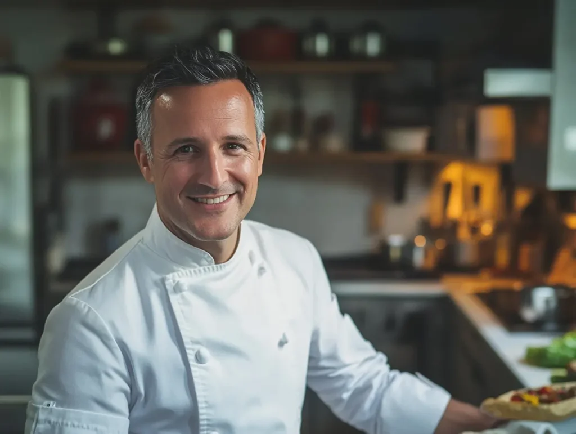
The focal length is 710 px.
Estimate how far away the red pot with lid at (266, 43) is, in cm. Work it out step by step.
Endpoints: (236, 40), (296, 40)
True size: about 31.3 cm
Apparent size = 296 - 236 = 60 px
Distance = focal length * true size / apparent size = 710 * 31.3 / 60 = 370.4 cm
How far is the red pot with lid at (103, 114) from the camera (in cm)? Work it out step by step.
Endpoints: (99, 78), (99, 150)
True size: about 38.5 cm
Apparent size = 150 - 78 = 72 px
Distance = focal length * true size / apparent size = 710 * 38.5 / 72 = 379.7 cm
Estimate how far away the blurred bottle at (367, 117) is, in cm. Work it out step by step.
Endpoints: (367, 74), (367, 151)
True size: about 41.9 cm
Apparent size = 151 - 74 = 77 px
Distance = focal length * true size / apparent size = 710 * 41.9 / 77 = 386.4 cm
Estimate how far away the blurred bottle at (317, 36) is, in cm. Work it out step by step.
Endpoints: (318, 19), (318, 58)
True size: about 20.5 cm
Apparent size = 58 - 19 = 39 px
Distance = focal length * true size / apparent size = 710 * 20.5 / 39 = 373.2 cm
